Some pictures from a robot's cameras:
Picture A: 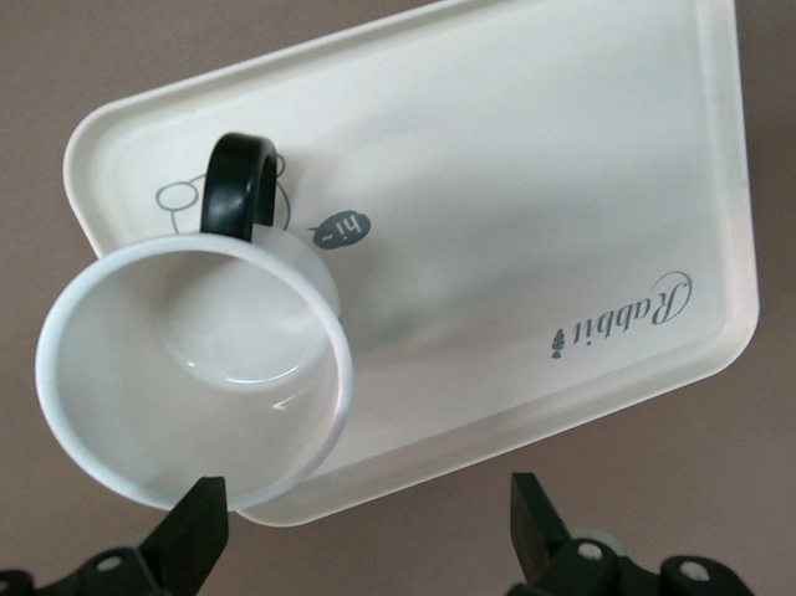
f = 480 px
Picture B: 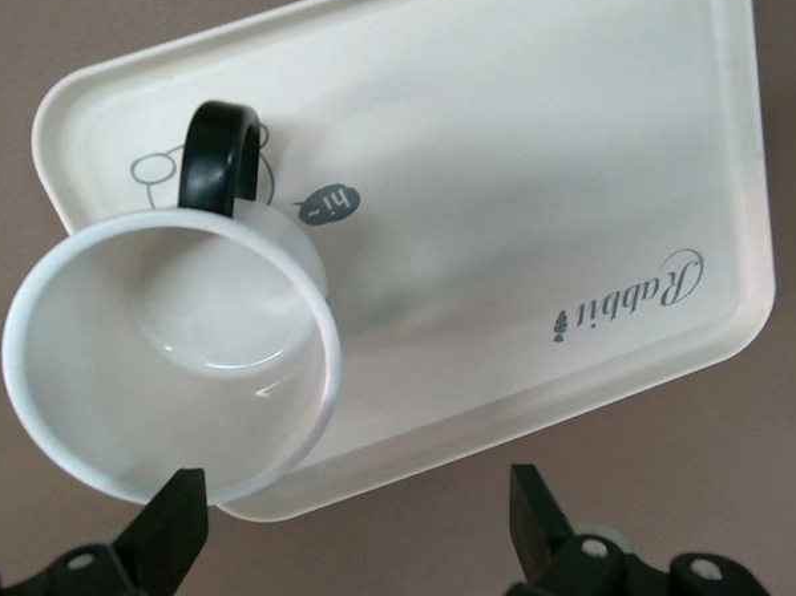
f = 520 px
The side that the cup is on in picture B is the left.
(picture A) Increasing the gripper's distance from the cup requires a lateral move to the right.
